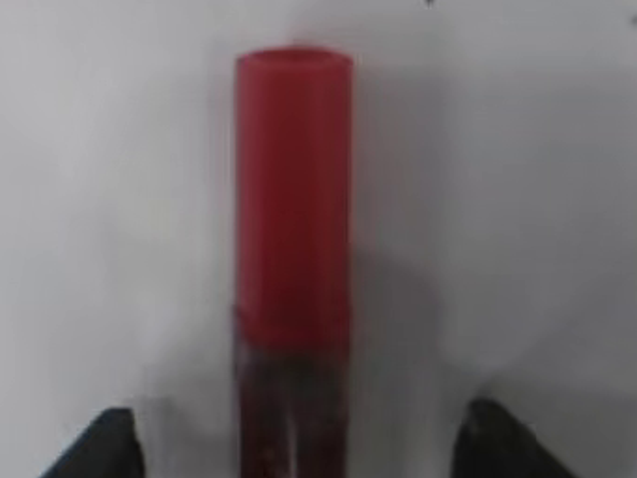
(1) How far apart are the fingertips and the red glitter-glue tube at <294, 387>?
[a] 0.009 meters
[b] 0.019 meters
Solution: [b] 0.019 meters
